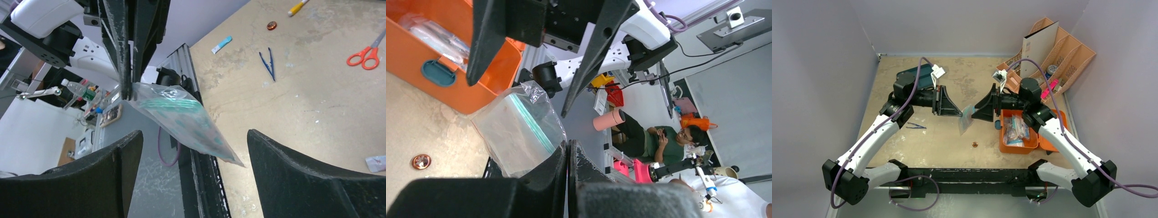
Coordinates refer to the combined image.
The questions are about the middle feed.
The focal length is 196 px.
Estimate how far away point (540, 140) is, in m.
0.14
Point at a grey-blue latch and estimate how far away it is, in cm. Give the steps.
Pixel: (438, 73)
Opposite edges: (432, 82), (443, 65)
Size in pixels = √((443 − 432)² + (82 − 65)²) = 20 px
True size ≈ 3.2 cm
Distance from the camera = focal length × true size ÷ size in pixels = 196 × 3.2 ÷ 20 = 31.4 cm
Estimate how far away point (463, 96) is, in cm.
37.9
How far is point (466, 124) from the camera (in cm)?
43.0
